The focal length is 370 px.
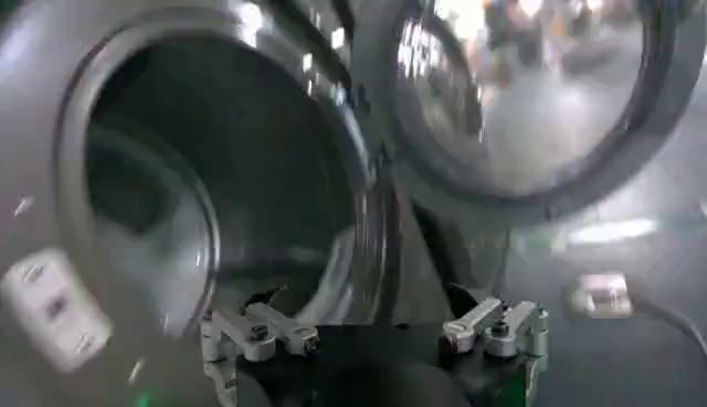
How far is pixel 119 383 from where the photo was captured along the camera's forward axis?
0.272 m

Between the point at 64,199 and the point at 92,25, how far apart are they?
5.97 inches

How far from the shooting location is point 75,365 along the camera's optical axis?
256 millimetres

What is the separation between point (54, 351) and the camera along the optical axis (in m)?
0.251

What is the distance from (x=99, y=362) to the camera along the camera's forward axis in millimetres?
266

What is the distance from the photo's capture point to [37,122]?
0.270 meters

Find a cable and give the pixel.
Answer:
[602, 296]

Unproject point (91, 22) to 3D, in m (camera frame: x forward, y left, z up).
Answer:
(0.307, 0.224, 0.157)

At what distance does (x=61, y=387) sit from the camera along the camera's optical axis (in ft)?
0.816

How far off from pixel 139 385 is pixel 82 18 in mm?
302

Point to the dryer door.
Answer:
(530,122)

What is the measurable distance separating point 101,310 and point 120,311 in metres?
0.014

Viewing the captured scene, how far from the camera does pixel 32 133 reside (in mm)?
267

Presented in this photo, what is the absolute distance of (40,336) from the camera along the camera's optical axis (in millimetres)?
247

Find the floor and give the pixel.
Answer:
[651, 209]

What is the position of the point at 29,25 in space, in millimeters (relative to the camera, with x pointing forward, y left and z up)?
(272, 243, 136)

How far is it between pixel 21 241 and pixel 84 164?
0.072 metres
